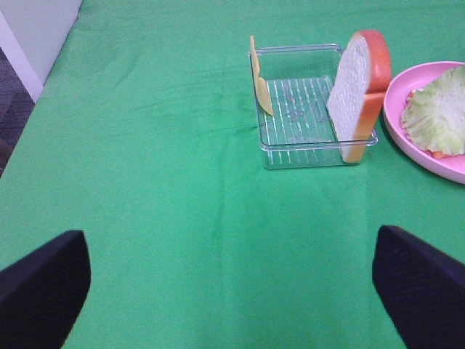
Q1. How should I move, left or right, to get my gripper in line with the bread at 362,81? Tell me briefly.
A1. In this image, the bread at 362,81 sits on the gripper's right.

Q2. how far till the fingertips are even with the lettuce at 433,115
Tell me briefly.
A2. The gripper's remaining advance to be level with the lettuce at 433,115 is 33.9 cm.

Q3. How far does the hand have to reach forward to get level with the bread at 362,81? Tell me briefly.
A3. To be level with the bread at 362,81, the gripper must still advance 27.4 cm.

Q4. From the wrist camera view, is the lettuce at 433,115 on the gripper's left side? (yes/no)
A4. No

